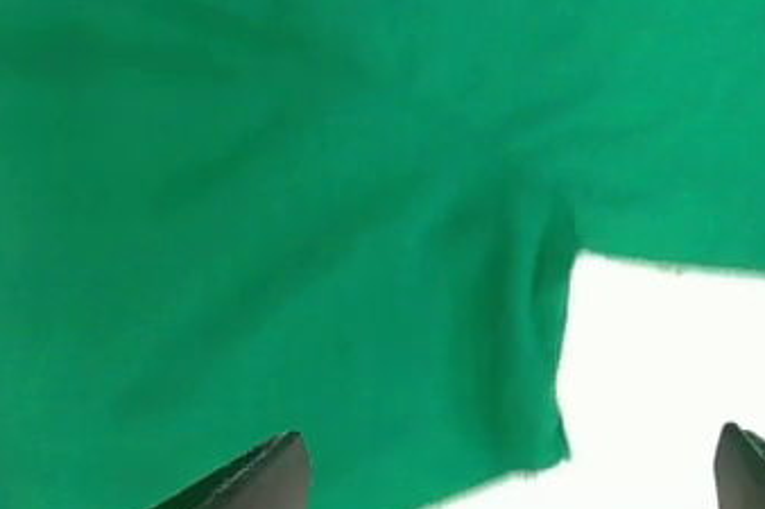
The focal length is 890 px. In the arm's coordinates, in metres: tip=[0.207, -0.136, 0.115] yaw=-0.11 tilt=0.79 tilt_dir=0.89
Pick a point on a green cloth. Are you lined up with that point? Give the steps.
Green cloth: pixel (222, 116)
Where the gripper would land, going straight down: (318, 333)
Gap right in the image ≈ -0.021 m
Gap up in the image ≈ 0.057 m
Image right, in the arm's axes = (cos(yaw), sin(yaw)) = (cos(-0.11), sin(-0.11)) = (0.994, -0.110)
Image up, in the arm's axes = (-sin(yaw), cos(yaw)) = (0.110, 0.994)
Move = gap right * image right + gap up * image up = -0.021 * (0.994, -0.110) + 0.057 * (0.110, 0.994) = (-0.015, 0.059) m
Goal = tip + move = (0.207, -0.136) + (-0.015, 0.059) = (0.192, -0.077) m
Distance to move = sqrt((-0.015)^2 + 0.059^2) = 0.061 m
Lined up (within 0.02 m)? 0.061 >= 0.02, so no
